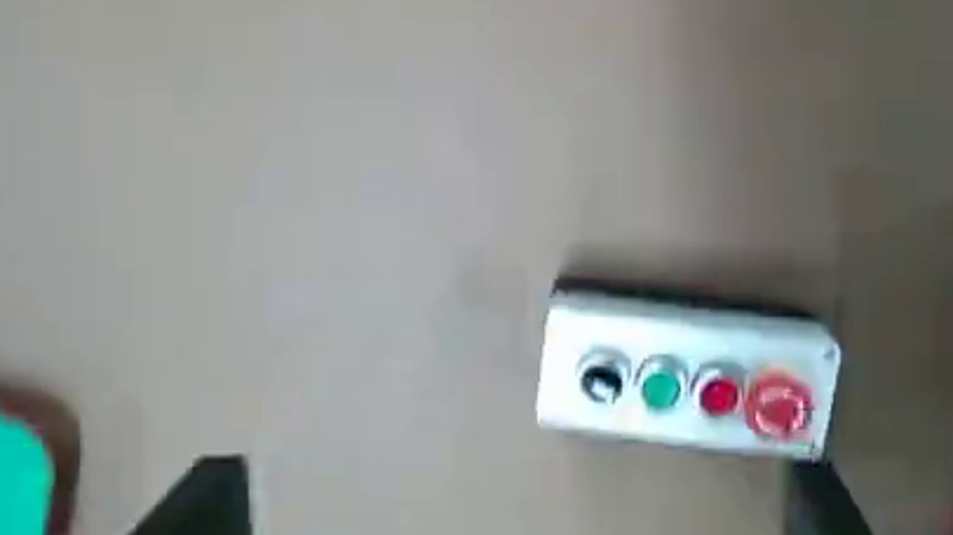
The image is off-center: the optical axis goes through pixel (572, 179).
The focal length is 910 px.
Where in 3D space is the round red button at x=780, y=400, relative to the camera? Use the camera axes x forward, y left, z up and give the answer in centimeters.
Answer: (50.5, -11.6, -12.3)
